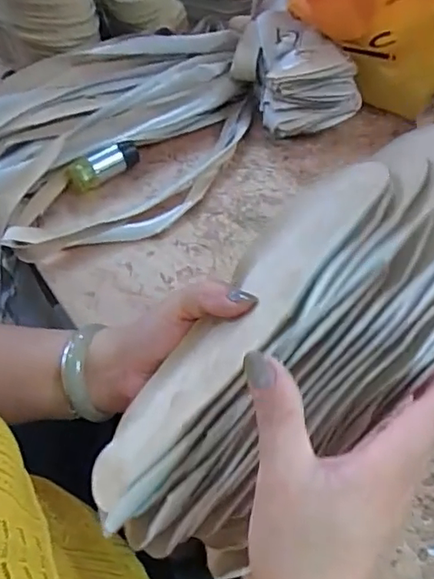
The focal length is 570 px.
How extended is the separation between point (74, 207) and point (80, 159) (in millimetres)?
52

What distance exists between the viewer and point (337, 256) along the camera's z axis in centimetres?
28.2

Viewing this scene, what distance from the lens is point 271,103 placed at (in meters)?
0.648

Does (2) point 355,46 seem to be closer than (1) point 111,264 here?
No

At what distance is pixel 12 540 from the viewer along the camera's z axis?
0.934ft

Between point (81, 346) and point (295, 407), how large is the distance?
206 mm

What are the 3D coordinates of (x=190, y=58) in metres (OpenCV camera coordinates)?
(-0.033, -0.282, 0.690)

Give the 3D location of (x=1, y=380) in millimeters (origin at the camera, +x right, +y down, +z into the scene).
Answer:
(-157, 67, 411)

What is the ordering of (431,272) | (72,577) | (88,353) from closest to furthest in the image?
(431,272)
(72,577)
(88,353)

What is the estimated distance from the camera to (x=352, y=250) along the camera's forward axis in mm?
281

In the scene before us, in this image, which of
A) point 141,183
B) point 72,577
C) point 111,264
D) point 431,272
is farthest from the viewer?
point 141,183

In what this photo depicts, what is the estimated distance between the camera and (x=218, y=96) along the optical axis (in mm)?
679

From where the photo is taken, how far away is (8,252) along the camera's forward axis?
0.585 meters

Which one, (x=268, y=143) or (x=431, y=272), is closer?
(x=431, y=272)

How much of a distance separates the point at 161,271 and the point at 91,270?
7.0 centimetres

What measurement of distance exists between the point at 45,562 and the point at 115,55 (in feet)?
1.915

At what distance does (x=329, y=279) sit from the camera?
28.3 centimetres

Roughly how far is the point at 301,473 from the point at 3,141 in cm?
54.2

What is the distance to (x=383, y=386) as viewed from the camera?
0.994 feet

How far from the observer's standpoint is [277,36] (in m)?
0.654

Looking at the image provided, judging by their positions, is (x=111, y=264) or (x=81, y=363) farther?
(x=111, y=264)

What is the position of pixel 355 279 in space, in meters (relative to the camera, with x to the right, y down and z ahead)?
(0.070, -0.005, 0.284)

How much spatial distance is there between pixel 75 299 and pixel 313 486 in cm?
35.5
